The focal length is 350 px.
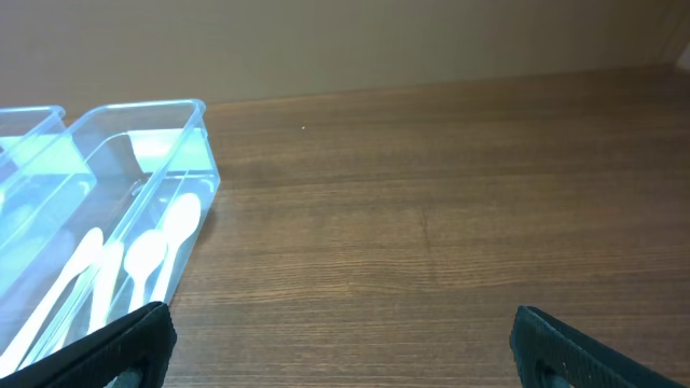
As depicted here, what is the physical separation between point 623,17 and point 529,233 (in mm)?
437

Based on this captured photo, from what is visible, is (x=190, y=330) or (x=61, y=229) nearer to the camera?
(x=190, y=330)

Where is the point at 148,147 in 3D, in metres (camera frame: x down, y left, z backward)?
(-0.054, 0.226, -0.406)

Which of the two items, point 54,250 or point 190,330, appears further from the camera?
point 54,250

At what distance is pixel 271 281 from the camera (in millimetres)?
311

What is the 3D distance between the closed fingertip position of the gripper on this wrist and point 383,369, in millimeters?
180

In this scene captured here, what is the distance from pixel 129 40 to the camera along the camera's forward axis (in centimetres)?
51.2

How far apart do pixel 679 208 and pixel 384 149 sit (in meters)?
0.306

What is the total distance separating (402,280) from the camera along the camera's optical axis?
30.1cm

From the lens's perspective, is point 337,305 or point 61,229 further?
point 61,229

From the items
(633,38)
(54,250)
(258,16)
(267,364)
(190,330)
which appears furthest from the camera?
(633,38)

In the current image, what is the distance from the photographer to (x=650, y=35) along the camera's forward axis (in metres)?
0.543

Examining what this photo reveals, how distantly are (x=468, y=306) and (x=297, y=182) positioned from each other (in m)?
0.229

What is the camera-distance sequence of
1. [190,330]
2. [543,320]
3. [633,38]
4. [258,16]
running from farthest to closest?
[633,38]
[258,16]
[190,330]
[543,320]

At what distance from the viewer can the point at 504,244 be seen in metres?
0.323

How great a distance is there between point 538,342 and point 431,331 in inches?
7.78

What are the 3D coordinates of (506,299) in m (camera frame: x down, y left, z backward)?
(0.086, -0.133, -0.281)

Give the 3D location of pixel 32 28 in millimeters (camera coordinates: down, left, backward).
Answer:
(-235, 441, -496)

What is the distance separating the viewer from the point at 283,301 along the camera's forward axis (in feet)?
0.967

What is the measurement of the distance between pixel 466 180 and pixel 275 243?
0.221 m

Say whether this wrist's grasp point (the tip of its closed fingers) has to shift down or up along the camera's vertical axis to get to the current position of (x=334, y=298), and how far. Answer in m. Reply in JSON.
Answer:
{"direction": "down", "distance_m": 0.053}

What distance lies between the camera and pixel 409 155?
43.6cm

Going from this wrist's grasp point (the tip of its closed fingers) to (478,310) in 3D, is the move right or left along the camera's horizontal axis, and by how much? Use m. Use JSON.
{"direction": "right", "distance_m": 0.108}

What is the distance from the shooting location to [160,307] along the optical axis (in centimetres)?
8.8

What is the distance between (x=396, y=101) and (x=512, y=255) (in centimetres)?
31.1

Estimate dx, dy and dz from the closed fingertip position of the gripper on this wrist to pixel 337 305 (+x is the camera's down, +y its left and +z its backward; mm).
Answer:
(58, 3, -194)

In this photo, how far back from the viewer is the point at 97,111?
0.370 m
